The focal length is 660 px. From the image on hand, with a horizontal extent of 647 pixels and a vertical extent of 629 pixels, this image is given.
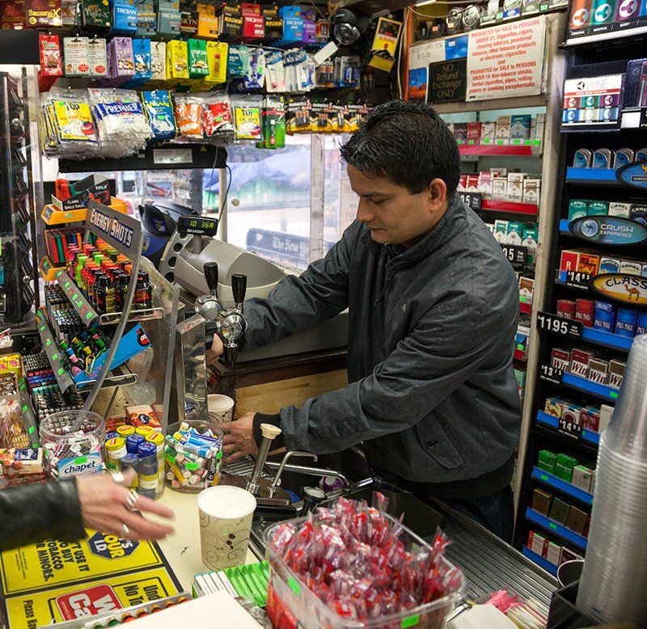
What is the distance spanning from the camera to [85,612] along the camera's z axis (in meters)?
1.30

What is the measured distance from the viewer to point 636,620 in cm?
97

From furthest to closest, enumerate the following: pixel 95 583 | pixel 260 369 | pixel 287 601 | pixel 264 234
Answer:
pixel 264 234 → pixel 260 369 → pixel 95 583 → pixel 287 601

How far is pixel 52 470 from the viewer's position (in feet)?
5.26

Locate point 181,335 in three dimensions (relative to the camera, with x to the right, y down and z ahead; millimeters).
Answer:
(-405, 61, 1878)

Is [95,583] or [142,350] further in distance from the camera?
[142,350]

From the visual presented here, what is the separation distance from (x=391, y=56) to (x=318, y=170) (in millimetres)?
994

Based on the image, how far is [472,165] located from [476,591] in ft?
9.99

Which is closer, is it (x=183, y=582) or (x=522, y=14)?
(x=183, y=582)

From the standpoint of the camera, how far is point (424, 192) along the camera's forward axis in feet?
6.05

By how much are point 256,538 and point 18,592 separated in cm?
53

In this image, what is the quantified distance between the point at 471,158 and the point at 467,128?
0.86ft

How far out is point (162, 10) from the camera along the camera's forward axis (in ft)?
10.8

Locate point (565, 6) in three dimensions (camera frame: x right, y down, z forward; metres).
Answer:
(1.18, -1.50, 3.20)

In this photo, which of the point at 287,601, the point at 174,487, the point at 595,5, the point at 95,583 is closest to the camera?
the point at 287,601

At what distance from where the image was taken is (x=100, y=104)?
10.4 ft

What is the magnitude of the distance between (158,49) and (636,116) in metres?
2.29

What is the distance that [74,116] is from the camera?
10.2 ft

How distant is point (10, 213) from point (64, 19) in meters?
1.01

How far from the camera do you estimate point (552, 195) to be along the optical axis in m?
3.31

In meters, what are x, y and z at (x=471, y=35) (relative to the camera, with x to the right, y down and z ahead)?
(0.81, -1.53, 3.61)

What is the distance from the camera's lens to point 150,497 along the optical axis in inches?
68.2

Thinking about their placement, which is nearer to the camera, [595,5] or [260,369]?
[260,369]
